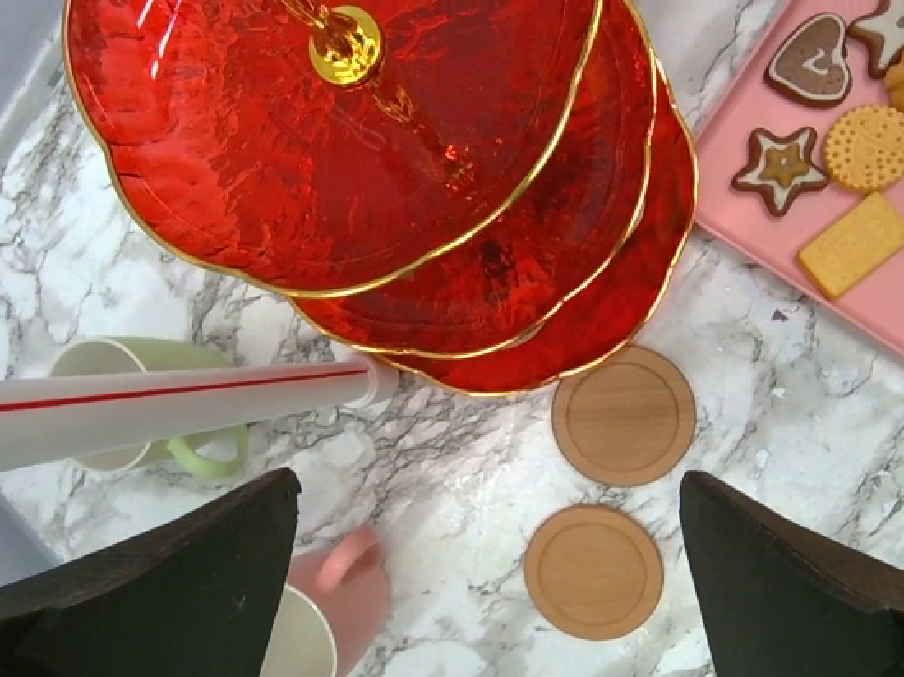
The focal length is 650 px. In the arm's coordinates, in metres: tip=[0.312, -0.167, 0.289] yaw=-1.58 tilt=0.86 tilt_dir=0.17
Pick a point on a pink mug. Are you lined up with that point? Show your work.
Pink mug: pixel (334, 607)
Going straight down, the gripper lands at: (593, 416)
Error right in the picture ≈ -0.140 m
Error up in the picture ≈ -0.105 m
Picture right, in the arm's axes = (cos(yaw), sin(yaw)) = (cos(-1.58), sin(-1.58)) = (-0.009, -1.000)
Picture up, in the arm's axes = (-sin(yaw), cos(yaw)) = (1.000, -0.009)
Move = error right * picture right + error up * picture up = -0.140 * (-0.009, -1.000) + (-0.105) * (1.000, -0.009) = (-0.104, 0.141) m
New position = tip + move = (0.312, -0.167) + (-0.104, 0.141) = (0.208, -0.026) m
Distance to move = sqrt((-0.104)^2 + 0.141^2) = 0.175 m
Lined up (within 0.02 m)? 0.175 >= 0.02, so no
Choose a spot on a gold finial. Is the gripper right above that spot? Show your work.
Gold finial: pixel (344, 33)
Going straight down, the gripper lands at: (593, 416)
Error right in the picture ≈ -0.053 m
Error up in the picture ≈ 0.129 m
Picture right, in the arm's axes = (cos(yaw), sin(yaw)) = (cos(-1.58), sin(-1.58)) = (-0.009, -1.000)
Picture up, in the arm's axes = (-sin(yaw), cos(yaw)) = (1.000, -0.009)
Move = error right * picture right + error up * picture up = -0.053 * (-0.009, -1.000) + 0.129 * (1.000, -0.009) = (0.129, 0.052) m
New position = tip + move = (0.312, -0.167) + (0.129, 0.052) = (0.441, -0.115) m
Distance to move = sqrt(0.129^2 + 0.052^2) = 0.139 m
Lined up (within 0.02 m)? 0.139 >= 0.02, so no
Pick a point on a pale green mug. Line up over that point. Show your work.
Pale green mug: pixel (104, 354)
Going straight down, the gripper lands at: (593, 416)
Error right in the picture ≈ -0.285 m
Error up in the picture ≈ 0.040 m
Picture right, in the arm's axes = (cos(yaw), sin(yaw)) = (cos(-1.58), sin(-1.58)) = (-0.009, -1.000)
Picture up, in the arm's axes = (-sin(yaw), cos(yaw)) = (1.000, -0.009)
Move = error right * picture right + error up * picture up = -0.285 * (-0.009, -1.000) + 0.040 * (1.000, -0.009) = (0.043, 0.285) m
New position = tip + move = (0.312, -0.167) + (0.043, 0.285) = (0.355, 0.118) m
Distance to move = sqrt(0.043^2 + 0.285^2) = 0.288 m
Lined up before moving (within 0.02 m)? 0.288 >= 0.02, so no
